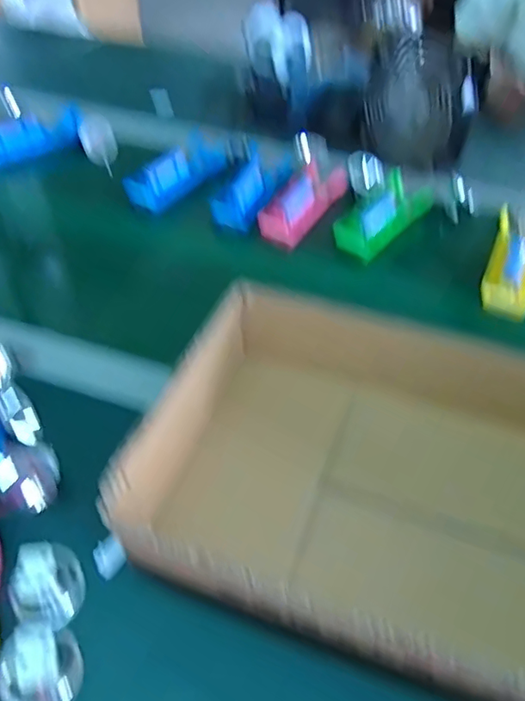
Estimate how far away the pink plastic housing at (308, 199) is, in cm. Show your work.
Edges: (341, 164), (268, 241)
True size ≈ 13.3 cm
Size in the image = √((341 - 268)² + (241 - 164)²) = 106 px
Focal length ≈ 550 px
Depth = focal length · true size / size in the image = 550 · 13.3 / 106 = 69.0 cm
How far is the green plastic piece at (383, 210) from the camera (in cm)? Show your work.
Edges: (353, 257), (425, 187)
True size ≈ 12.0 cm
Size in the image = √((425 - 353)² + (257 - 187)²) = 100 px
Depth = focal length · true size / size in the image = 550 · 12.0 / 100 = 66.0 cm
